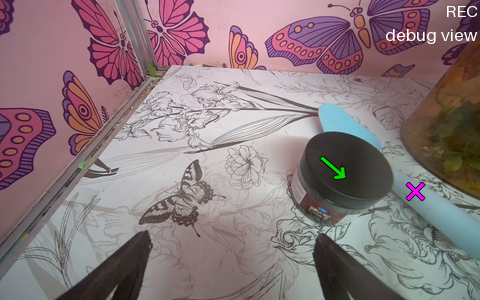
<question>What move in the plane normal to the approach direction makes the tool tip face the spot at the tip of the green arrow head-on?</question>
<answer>8.9cm right; 0.7cm up.</answer>
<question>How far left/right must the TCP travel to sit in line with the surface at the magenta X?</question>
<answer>18.3cm right.</answer>
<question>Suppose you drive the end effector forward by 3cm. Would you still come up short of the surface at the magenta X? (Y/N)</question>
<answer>Y.</answer>
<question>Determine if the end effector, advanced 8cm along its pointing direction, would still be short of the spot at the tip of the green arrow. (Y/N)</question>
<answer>N.</answer>
